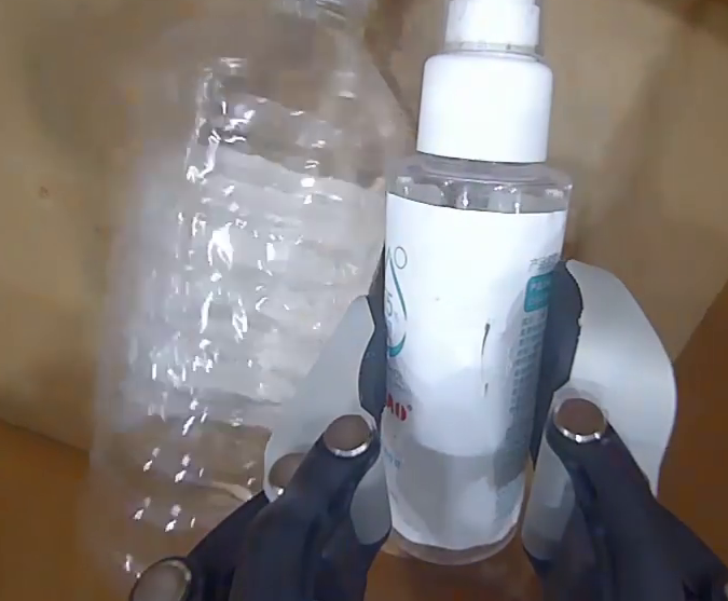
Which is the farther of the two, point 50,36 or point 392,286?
point 50,36

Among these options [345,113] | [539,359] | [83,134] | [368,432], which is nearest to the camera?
[368,432]

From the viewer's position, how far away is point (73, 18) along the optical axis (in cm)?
16.2

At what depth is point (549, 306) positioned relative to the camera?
0.106 meters

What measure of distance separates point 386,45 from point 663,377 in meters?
0.117

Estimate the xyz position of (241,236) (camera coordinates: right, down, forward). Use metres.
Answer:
(-0.032, -0.016, 0.144)

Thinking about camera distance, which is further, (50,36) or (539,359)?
(50,36)

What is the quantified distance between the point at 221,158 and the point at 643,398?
0.116 meters

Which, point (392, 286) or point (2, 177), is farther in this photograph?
point (2, 177)

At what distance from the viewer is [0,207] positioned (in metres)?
0.182

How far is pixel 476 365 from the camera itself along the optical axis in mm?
105

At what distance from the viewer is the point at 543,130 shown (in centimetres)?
9.9

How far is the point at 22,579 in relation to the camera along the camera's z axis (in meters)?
0.157

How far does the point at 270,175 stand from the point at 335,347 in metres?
0.057

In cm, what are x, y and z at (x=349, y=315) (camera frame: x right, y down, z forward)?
(-0.4, 0.4, 11.9)

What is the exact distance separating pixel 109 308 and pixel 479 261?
0.136 meters

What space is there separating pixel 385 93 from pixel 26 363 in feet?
0.498

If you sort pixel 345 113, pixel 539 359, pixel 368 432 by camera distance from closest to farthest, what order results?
1. pixel 368 432
2. pixel 539 359
3. pixel 345 113

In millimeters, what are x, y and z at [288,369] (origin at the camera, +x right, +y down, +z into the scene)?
(-22, 20, 155)

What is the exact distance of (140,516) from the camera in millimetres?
187

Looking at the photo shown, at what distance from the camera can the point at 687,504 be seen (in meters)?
0.125

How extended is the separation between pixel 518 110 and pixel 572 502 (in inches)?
2.76

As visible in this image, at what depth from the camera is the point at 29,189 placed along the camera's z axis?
0.587 feet
